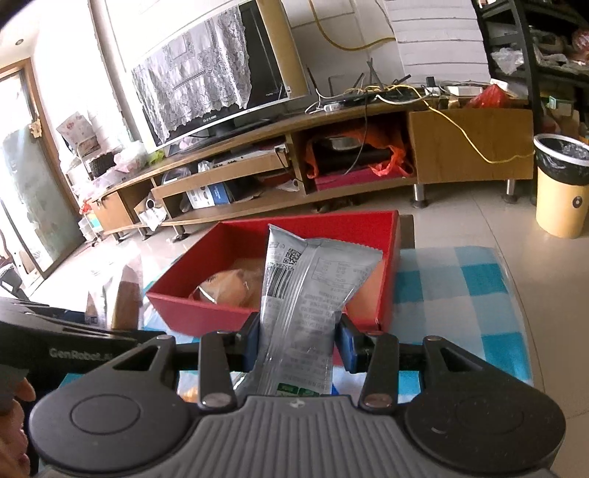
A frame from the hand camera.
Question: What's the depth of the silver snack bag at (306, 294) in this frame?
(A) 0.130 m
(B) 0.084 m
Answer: A

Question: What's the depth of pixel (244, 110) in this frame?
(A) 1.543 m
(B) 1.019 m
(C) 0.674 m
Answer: B

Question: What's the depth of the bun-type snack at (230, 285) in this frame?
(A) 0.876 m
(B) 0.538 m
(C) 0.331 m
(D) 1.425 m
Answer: C

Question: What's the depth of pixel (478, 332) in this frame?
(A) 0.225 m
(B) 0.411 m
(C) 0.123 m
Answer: A

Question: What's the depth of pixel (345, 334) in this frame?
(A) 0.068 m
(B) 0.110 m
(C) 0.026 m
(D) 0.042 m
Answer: B

